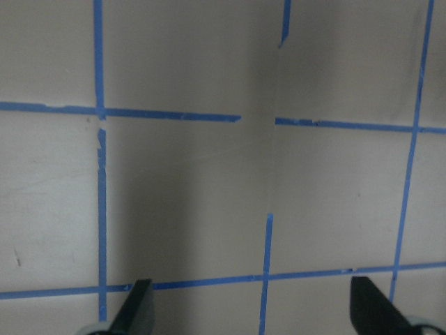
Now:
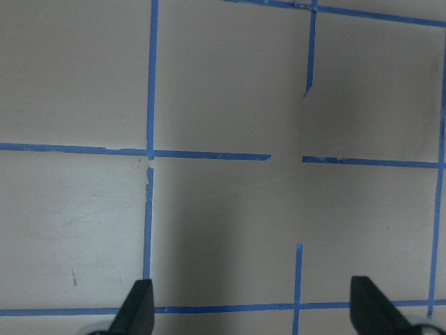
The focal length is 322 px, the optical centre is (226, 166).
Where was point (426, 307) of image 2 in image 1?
[391, 273]
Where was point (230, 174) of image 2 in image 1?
[195, 137]
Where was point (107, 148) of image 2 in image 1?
[47, 105]
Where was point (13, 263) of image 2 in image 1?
out of view
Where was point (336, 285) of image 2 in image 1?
[306, 254]
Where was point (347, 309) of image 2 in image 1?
[316, 277]
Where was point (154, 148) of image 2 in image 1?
[105, 106]
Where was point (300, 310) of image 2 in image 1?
[269, 281]
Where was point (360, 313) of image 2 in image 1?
on the gripper
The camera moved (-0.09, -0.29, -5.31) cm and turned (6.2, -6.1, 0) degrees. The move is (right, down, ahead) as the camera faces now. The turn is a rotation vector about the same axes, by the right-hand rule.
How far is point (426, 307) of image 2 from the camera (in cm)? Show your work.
Match in image 1: (391, 273)
Lens distortion: small
Without the rotation = (391, 273) rotated by (-6.2, 6.1, 0) degrees = (446, 322)
Disparity in x = 446 - 426 = 20 px
Pixels from centre = 446 - 226 = 220 px
Depth = (focal length * move right - pixels from centre * move ahead) / disparity = (322 * (-0.09) - 220 * (-5.31)) / 20 = (-28.98 - (-1168.2)) / 20 = 1139.22 / 20 = 57.0 cm
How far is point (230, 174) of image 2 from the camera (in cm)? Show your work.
Match in image 1: (195, 137)
Lens distortion: small
Without the rotation = (195, 137) rotated by (-6.2, 6.1, 0) degrees = (229, 172)
Disparity in y = 172 - 174 = -2 px, too small to triangulate
Estimated depth: about 50.2 cm
